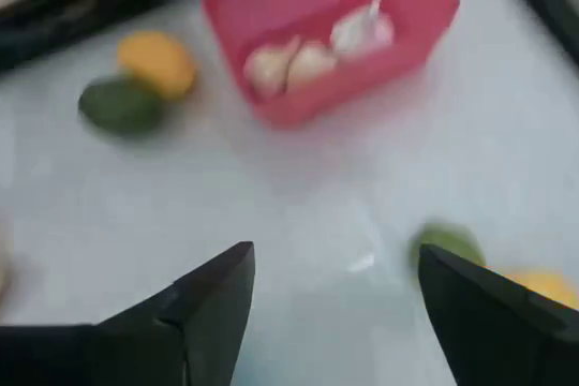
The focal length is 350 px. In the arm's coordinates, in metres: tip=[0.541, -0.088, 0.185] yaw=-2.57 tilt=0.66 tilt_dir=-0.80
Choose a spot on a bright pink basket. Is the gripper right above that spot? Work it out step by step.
Bright pink basket: pixel (252, 23)
Where the gripper would land: (355, 281)
Error right in the picture ≈ -0.088 m
Error up in the picture ≈ 0.234 m
Picture right, in the arm's axes = (cos(yaw), sin(yaw)) = (cos(-2.57), sin(-2.57)) = (-0.841, -0.541)
Picture up, in the arm's axes = (-sin(yaw), cos(yaw)) = (0.541, -0.841)
Move = error right × picture right + error up × picture up = -0.088 × (-0.841, -0.541) + 0.234 × (0.541, -0.841) = (0.201, -0.149) m
Goal = tip + move = (0.541, -0.088) + (0.201, -0.149) = (0.742, -0.237) m
Distance to move = √(0.201² + (-0.149)²) = 0.250 m
Lined up (within 0.02 m)? 0.250 ≥ 0.02, so no
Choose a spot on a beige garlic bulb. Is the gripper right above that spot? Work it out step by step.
Beige garlic bulb: pixel (266, 68)
Where the gripper would land: (355, 281)
Error right in the picture ≈ -0.061 m
Error up in the picture ≈ 0.156 m
Picture right, in the arm's axes = (cos(yaw), sin(yaw)) = (cos(-2.57), sin(-2.57)) = (-0.841, -0.541)
Picture up, in the arm's axes = (-sin(yaw), cos(yaw)) = (0.541, -0.841)
Move = error right × picture right + error up × picture up = -0.061 × (-0.841, -0.541) + 0.156 × (0.541, -0.841) = (0.136, -0.098) m
Goal = tip + move = (0.541, -0.088) + (0.136, -0.098) = (0.677, -0.186) m
Distance to move = √(0.136² + (-0.098)²) = 0.168 m
Lined up (within 0.02 m)? 0.168 ≥ 0.02, so no
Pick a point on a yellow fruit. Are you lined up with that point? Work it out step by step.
Yellow fruit: pixel (153, 58)
Where the gripper would land: (355, 281)
Error right in the picture ≈ -0.165 m
Error up in the picture ≈ 0.183 m
Picture right, in the arm's axes = (cos(yaw), sin(yaw)) = (cos(-2.57), sin(-2.57)) = (-0.841, -0.541)
Picture up, in the arm's axes = (-sin(yaw), cos(yaw)) = (0.541, -0.841)
Move = error right × picture right + error up × picture up = -0.165 × (-0.841, -0.541) + 0.183 × (0.541, -0.841) = (0.238, -0.065) m
Goal = tip + move = (0.541, -0.088) + (0.238, -0.065) = (0.779, -0.153) m
Distance to move = √(0.238² + (-0.065)²) = 0.247 m
Lined up (within 0.02 m)? 0.247 ≥ 0.02, so no
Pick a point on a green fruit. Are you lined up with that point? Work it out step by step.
Green fruit: pixel (120, 105)
Where the gripper would land: (355, 281)
Error right in the picture ≈ -0.196 m
Error up in the picture ≈ 0.145 m
Picture right, in the arm's axes = (cos(yaw), sin(yaw)) = (cos(-2.57), sin(-2.57)) = (-0.841, -0.541)
Picture up, in the arm's axes = (-sin(yaw), cos(yaw)) = (0.541, -0.841)
Move = error right × picture right + error up × picture up = -0.196 × (-0.841, -0.541) + 0.145 × (0.541, -0.841) = (0.243, -0.016) m
Goal = tip + move = (0.541, -0.088) + (0.243, -0.016) = (0.784, -0.104) m
Distance to move = √(0.243² + (-0.016)²) = 0.244 m
Lined up (within 0.02 m)? 0.244 ≥ 0.02, so no
